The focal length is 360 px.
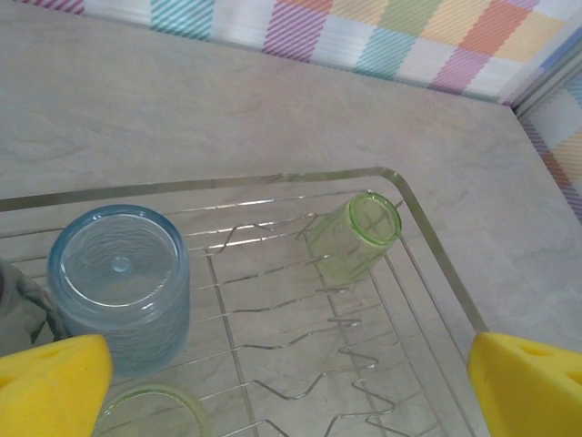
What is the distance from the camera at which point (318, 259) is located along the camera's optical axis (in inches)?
14.94

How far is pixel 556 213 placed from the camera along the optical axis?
2.016ft

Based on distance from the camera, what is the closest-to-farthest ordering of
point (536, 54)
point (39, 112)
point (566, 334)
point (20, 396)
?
point (20, 396), point (39, 112), point (566, 334), point (536, 54)

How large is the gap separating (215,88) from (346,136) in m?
0.203

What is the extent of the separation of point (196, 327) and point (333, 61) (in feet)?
1.684

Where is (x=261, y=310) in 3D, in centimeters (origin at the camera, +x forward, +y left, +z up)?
(35.8, 2.4, -9.1)

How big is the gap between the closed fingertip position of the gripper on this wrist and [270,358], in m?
0.263

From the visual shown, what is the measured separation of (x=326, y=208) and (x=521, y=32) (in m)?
0.537

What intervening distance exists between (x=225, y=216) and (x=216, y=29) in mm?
329

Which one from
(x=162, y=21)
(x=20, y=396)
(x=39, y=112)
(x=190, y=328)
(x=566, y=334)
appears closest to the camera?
(x=20, y=396)

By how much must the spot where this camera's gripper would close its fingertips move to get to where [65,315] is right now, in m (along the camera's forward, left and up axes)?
(0.068, 0.101, -0.008)

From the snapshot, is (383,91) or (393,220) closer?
(393,220)

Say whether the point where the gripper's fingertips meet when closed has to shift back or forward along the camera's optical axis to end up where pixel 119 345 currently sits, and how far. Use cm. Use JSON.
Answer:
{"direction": "forward", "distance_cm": 9.2}

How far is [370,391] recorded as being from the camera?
349 mm

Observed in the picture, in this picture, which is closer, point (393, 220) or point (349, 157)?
point (393, 220)

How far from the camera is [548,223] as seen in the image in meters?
0.592

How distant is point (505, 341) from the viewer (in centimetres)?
8.3

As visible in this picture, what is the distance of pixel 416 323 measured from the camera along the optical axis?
0.408 m

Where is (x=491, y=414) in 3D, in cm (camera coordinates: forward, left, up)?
(8.6, -5.0, -4.7)

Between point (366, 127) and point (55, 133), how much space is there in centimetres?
42.4

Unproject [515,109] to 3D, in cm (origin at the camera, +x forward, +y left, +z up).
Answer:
(80.1, -52.0, 24.9)

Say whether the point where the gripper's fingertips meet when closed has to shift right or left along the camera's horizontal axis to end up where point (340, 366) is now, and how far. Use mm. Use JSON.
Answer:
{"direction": "right", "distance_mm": 54}

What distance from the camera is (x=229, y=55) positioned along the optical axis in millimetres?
552

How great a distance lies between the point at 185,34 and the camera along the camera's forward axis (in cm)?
54.8

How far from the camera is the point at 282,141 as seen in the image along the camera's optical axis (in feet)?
1.610

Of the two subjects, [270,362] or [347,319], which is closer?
[270,362]

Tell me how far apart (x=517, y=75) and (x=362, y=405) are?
743 mm
